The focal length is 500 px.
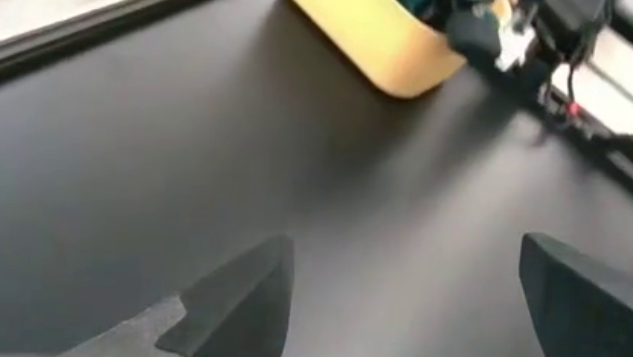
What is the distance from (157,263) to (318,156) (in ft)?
0.632

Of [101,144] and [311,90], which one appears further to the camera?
[311,90]

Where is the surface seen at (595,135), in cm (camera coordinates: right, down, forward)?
(40.6, -6.3, 68.1)

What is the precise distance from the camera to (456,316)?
0.463m

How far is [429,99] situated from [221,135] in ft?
0.920

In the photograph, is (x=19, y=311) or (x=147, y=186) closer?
(x=19, y=311)

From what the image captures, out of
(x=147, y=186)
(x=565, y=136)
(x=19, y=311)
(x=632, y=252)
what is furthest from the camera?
(x=565, y=136)

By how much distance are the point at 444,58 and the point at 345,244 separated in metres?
0.269

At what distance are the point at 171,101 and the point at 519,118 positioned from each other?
462 mm

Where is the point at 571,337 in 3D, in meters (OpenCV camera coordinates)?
(0.044, 0.028, 0.083)

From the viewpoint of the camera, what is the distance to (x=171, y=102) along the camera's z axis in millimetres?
500

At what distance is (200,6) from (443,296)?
0.426 meters

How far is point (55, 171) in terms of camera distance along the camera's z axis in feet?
1.390

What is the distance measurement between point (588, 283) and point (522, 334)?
1.473 ft

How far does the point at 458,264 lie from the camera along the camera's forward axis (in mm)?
497

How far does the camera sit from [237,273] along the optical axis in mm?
86

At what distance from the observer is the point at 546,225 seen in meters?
0.573

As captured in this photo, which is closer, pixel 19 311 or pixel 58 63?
pixel 19 311

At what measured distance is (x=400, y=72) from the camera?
0.590 metres

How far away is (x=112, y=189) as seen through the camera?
0.429m

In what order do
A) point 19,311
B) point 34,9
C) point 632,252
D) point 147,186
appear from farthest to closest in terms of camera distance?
point 34,9, point 632,252, point 147,186, point 19,311

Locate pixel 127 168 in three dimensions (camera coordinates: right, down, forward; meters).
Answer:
(-0.162, -0.009, 0.444)

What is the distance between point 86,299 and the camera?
0.376 m
